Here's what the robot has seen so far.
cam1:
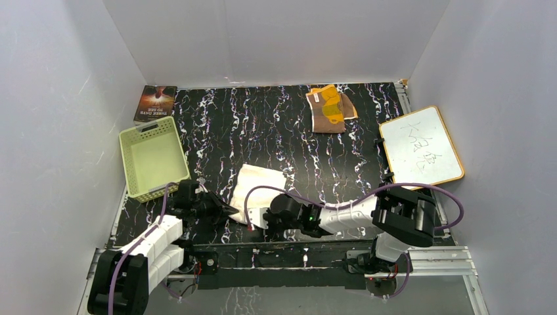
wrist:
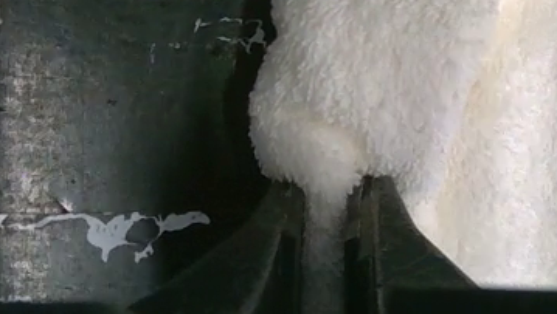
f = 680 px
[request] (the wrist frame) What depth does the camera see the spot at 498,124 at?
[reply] roughly 15.0 cm
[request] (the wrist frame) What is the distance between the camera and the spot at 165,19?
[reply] roughly 15.3 cm
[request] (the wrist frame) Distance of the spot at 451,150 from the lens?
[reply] roughly 14.6 cm
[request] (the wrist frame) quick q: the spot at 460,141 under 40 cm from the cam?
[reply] yes
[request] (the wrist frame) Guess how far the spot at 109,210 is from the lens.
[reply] roughly 15.6 cm
